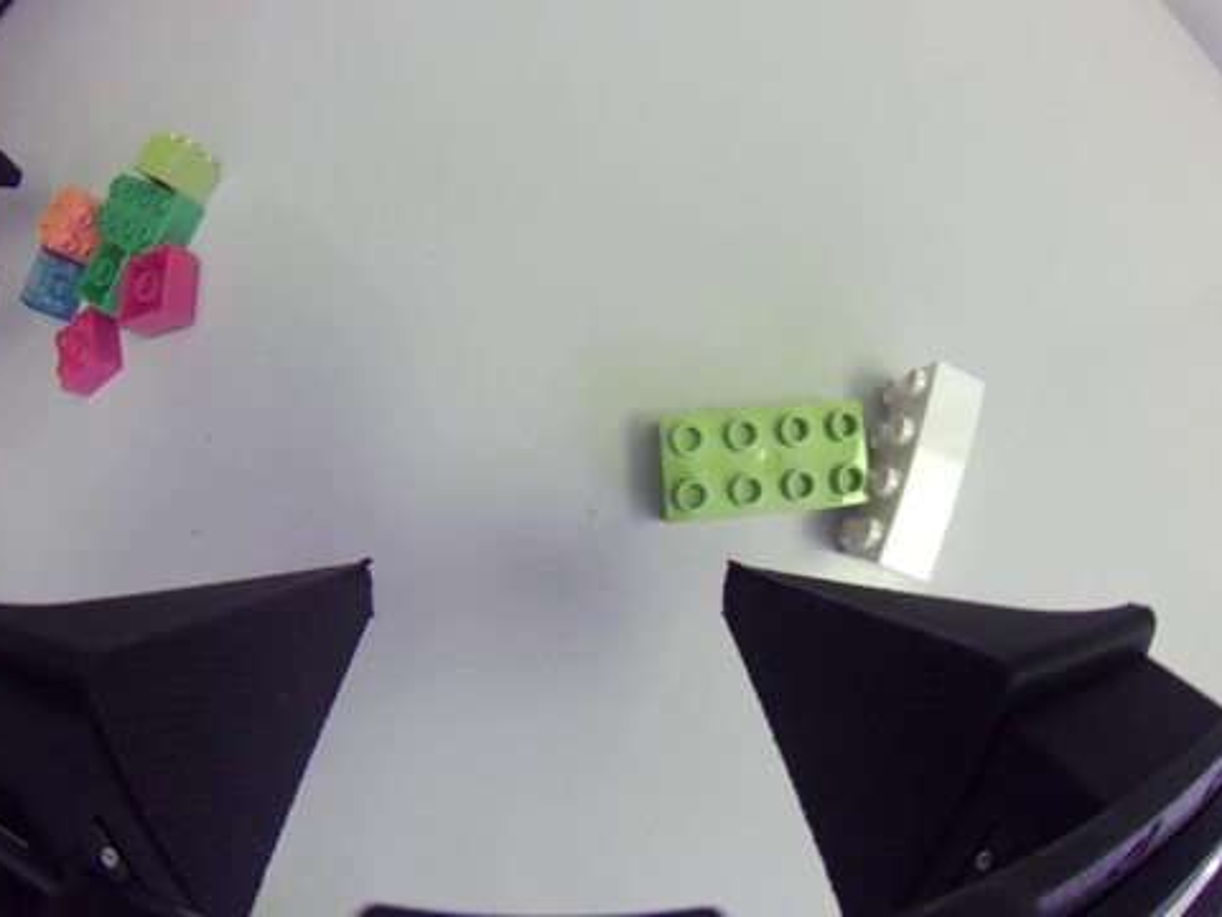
Q1. If this photo were flipped left to right, would the lime eight-stud brick at [757, 459] appear to the left or right of the pink brick at [161, 271]?
a. left
b. right
A1. a

Q2. If the picture stays fixed, which way must the frame move to put the pink brick at [161, 271] in the centre, left or right?
a. left
b. right
A2. a

